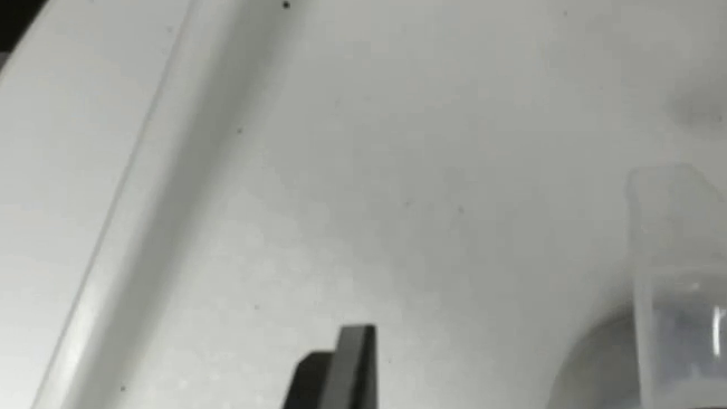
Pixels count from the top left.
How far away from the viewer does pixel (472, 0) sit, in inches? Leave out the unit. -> 9
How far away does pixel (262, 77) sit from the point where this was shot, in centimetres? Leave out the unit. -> 25
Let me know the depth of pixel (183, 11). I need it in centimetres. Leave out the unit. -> 26
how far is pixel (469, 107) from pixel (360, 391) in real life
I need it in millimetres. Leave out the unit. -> 131
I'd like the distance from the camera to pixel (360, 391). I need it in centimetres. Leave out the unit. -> 13
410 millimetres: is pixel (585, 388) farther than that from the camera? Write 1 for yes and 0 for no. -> 0
